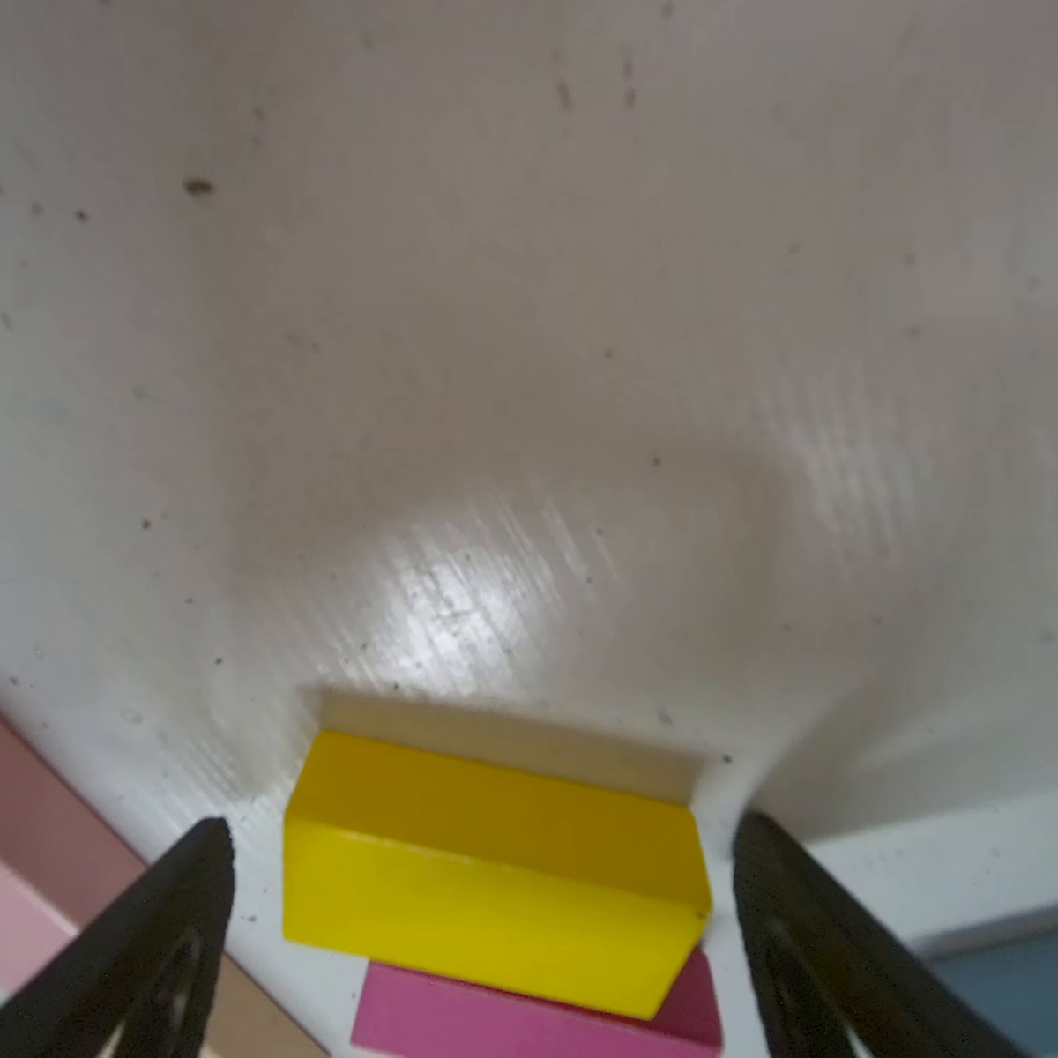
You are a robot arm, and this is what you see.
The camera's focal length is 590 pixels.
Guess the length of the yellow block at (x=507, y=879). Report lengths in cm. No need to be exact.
About 6 centimeters
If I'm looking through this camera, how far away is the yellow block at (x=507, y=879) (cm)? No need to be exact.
About 8 centimeters
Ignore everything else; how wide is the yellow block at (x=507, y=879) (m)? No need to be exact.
About 0.03 meters
